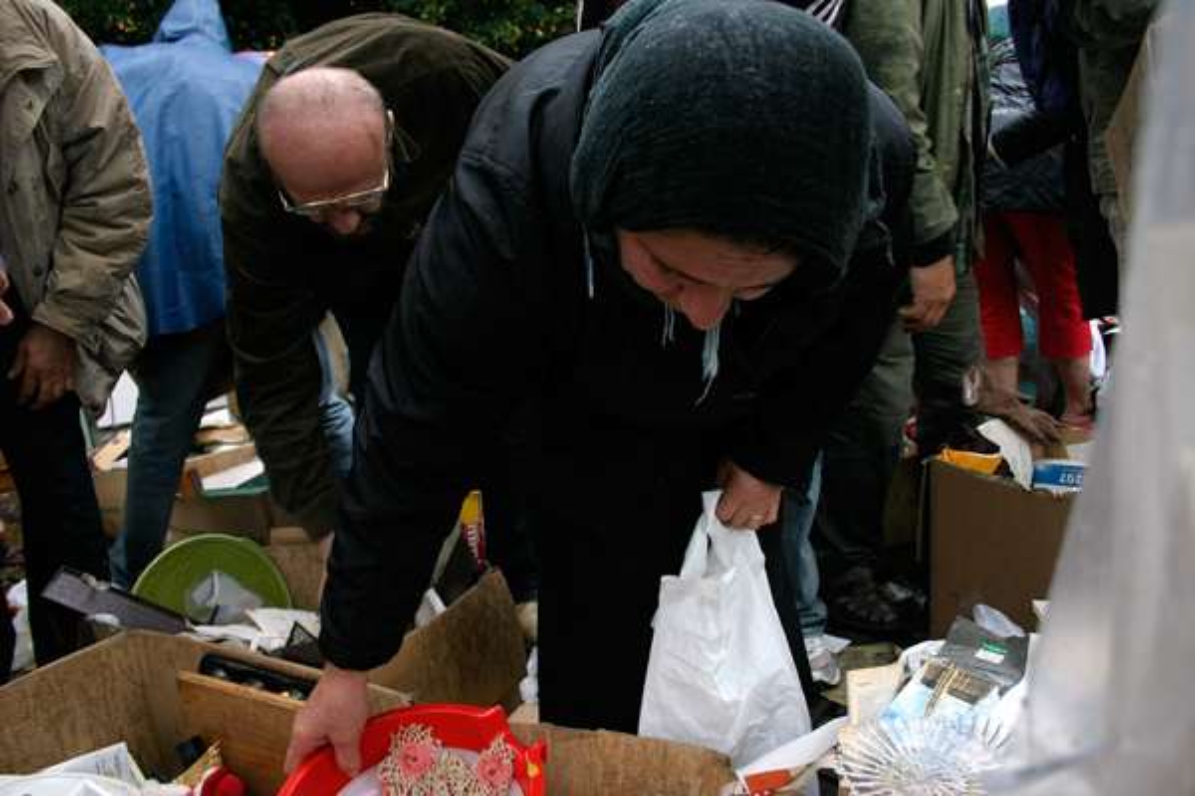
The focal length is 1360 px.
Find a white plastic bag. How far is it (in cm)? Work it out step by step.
Location: (721, 651)
Opposite edges: (708, 492), (731, 765)
Size in the image = √((731 - 708)² + (765 - 492)²) = 274 px
Actual size ≈ 36.8 cm
Depth = focal length · actual size / size in the image = 1360 · 36.8 / 274 = 182.7 cm
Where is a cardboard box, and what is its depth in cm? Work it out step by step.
Location: (990, 540)
Opposite edges: (943, 637), (1068, 428)
Size in the image = √((1068 - 943)² + (637 - 428)²) = 244 px
Actual size ≈ 41.6 cm
Depth = focal length · actual size / size in the image = 1360 · 41.6 / 244 = 231.9 cm
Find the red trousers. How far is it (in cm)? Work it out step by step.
Location: (1046, 281)
Opposite edges: (1010, 213), (1050, 359)
Size in the image = √((1050 - 1010)² + (359 - 213)²) = 151 px
Actual size ≈ 36.4 cm
Depth = focal length · actual size / size in the image = 1360 · 36.4 / 151 = 327.8 cm
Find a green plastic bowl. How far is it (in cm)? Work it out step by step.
Location: (210, 560)
Opposite edges: (138, 578), (277, 570)
Size in the image = √((277 - 138)² + (578 - 570)²) = 139 px
Actual size ≈ 26.8 cm
Depth = focal length · actual size / size in the image = 1360 · 26.8 / 139 = 262.2 cm
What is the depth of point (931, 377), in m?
2.868
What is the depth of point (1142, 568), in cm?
99.2
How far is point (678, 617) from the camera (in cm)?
182.2
